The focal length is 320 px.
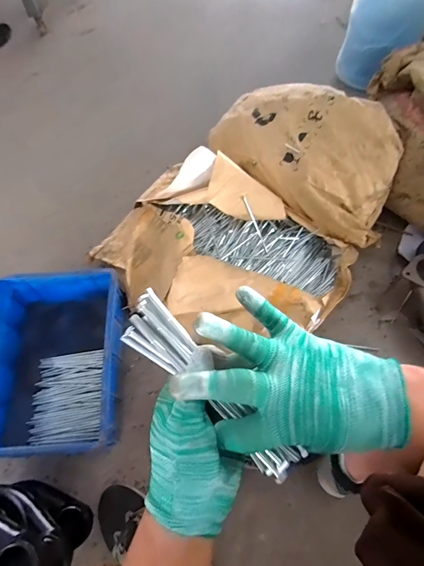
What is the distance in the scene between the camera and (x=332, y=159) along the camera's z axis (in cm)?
84.3

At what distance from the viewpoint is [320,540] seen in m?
0.662

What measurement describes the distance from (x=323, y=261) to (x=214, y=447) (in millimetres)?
788

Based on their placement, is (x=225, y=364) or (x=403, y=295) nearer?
(x=225, y=364)

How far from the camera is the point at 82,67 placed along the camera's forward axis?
5.318ft

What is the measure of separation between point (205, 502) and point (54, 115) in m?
1.721

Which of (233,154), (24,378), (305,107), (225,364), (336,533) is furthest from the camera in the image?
(233,154)

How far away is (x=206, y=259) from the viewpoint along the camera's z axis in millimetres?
828

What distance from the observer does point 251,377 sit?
245mm

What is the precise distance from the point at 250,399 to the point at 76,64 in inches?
75.78

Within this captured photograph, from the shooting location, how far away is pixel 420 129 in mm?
828

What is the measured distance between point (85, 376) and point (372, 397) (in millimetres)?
736

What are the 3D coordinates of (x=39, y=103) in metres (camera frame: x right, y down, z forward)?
(-0.800, -0.836, 1.498)

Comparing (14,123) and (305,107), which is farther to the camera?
(14,123)

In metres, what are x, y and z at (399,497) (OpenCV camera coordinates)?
(0.232, 0.265, 0.398)

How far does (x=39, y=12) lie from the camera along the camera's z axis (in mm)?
1340

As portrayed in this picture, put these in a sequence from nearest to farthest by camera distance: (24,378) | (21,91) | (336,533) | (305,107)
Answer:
(336,533) < (24,378) < (305,107) < (21,91)

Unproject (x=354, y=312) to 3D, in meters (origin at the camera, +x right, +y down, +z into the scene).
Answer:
(0.397, 0.082, 0.897)

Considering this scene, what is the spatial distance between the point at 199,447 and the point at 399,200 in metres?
0.950

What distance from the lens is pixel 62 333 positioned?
840mm

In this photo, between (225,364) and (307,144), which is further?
(307,144)

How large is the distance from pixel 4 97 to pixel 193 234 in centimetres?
127.1

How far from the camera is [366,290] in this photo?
90.3 centimetres
